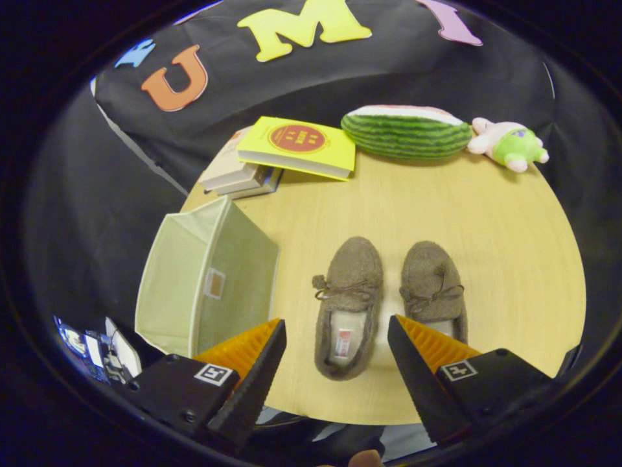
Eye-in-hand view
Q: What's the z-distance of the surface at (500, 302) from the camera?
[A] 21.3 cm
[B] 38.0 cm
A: [A] 21.3 cm
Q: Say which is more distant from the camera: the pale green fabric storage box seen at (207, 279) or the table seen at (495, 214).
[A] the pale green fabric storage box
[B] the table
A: [B] the table
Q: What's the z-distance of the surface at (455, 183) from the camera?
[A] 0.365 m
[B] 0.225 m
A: [A] 0.365 m
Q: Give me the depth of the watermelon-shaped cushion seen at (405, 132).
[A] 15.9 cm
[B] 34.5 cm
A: [B] 34.5 cm
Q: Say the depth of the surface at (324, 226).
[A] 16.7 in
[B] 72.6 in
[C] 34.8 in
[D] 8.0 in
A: [A] 16.7 in
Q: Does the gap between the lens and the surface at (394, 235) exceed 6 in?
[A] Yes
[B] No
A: [A] Yes
